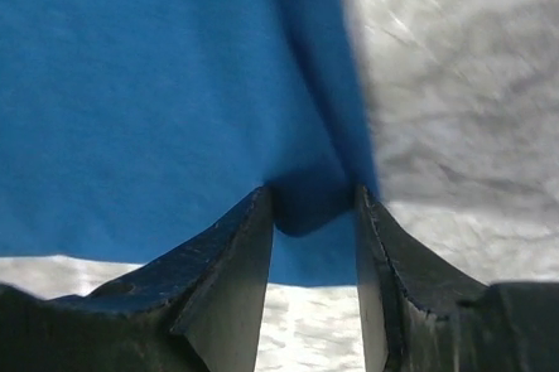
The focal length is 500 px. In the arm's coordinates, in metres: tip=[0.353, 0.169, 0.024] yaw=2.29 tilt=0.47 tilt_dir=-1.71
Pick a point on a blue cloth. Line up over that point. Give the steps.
Blue cloth: at (135, 58)
Spot straight below the gripper: (315, 192)
Offset right in the image ≈ -0.058 m
Offset up in the image ≈ 0.037 m
Image right, in the arm's axes = (cos(yaw), sin(yaw)) = (cos(2.29), sin(2.29)) = (-0.659, 0.752)
Image up, in the arm's axes = (-sin(yaw), cos(yaw)) = (-0.752, -0.659)
Move = offset right × image right + offset up × image up = -0.058 × (-0.659, 0.752) + 0.037 × (-0.752, -0.659) = (0.010, -0.068) m
Goal = tip + move = (0.353, 0.169) + (0.010, -0.068) = (0.363, 0.101) m
Distance to move = √(0.010² + (-0.068)²) = 0.069 m
Lined up before moving (within 0.02 m)? 0.069 ≥ 0.02, so no
